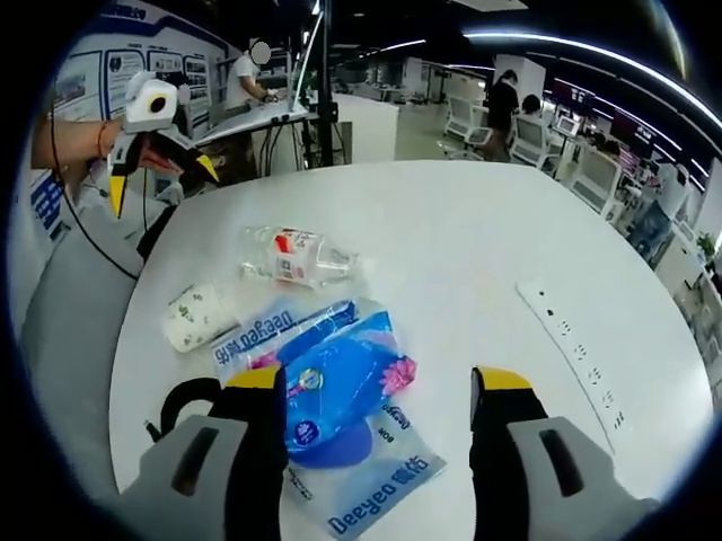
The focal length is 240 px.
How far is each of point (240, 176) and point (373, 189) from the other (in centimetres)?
163.1

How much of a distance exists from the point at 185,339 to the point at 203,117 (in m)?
4.446

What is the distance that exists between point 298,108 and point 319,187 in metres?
0.195

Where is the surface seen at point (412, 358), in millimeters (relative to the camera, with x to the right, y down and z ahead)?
(37, 91, 211)

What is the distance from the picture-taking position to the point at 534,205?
465 mm

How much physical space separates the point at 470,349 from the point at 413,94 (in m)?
5.715

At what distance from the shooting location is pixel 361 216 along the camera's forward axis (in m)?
0.384

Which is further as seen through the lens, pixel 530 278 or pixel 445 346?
pixel 530 278

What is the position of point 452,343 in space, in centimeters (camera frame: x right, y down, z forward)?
(8.1, 8.1, 22.3)

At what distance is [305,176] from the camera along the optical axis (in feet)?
1.667

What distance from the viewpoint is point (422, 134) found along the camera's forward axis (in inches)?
137.75

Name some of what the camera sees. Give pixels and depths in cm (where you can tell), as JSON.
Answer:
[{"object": "coiled black cable", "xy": [181, 406]}, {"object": "white power strip", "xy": [575, 349]}, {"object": "white table", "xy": [451, 237], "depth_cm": 35.2}, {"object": "blue tissue packet", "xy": [339, 389], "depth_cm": 16.3}, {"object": "black stand", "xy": [322, 90], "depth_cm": 49.8}, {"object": "tipped white paper cup", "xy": [194, 316], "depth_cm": 17.1}]

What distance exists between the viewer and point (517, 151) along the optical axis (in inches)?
84.37

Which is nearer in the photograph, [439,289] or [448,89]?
[439,289]

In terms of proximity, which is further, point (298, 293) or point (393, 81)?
point (393, 81)

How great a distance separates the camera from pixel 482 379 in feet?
0.288

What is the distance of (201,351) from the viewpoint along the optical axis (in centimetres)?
19.6

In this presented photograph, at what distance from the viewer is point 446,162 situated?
2.015 feet
